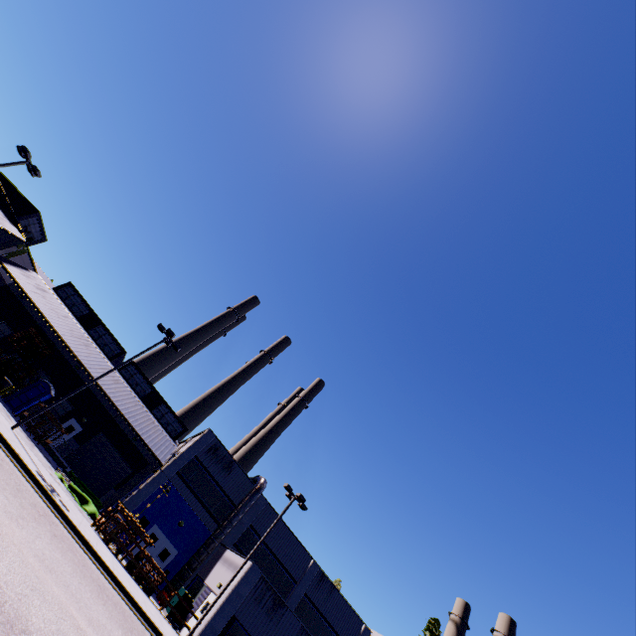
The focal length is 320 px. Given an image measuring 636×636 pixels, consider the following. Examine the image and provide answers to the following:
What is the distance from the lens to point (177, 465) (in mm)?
27703

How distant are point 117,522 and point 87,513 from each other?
3.50 m

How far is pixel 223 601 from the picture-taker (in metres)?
19.4

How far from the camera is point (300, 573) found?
2953 cm

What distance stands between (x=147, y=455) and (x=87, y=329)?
1653 cm

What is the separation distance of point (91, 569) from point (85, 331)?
103 ft

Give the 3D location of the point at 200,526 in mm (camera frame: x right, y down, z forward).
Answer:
(-10010, 17697, 27031)

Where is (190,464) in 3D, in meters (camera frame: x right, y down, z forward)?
(-11.45, 13.14, 28.52)

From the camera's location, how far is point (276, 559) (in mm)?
28969

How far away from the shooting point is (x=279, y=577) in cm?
2866

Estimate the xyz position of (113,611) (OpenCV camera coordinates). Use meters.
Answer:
(-7.31, 10.51, 11.38)

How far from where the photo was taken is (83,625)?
8109 mm

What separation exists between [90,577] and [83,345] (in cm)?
2566

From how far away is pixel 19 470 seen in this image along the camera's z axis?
13797 mm

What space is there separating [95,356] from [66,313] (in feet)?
19.4

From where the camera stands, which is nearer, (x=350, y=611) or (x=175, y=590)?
(x=175, y=590)

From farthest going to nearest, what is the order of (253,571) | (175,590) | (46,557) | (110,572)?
(253,571)
(175,590)
(110,572)
(46,557)

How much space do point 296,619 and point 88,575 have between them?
617 inches

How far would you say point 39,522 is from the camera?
11.1 meters

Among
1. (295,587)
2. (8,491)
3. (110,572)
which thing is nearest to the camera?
(8,491)

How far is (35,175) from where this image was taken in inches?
968

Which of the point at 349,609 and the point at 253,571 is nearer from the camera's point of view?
the point at 253,571

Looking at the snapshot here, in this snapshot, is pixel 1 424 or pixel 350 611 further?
pixel 350 611
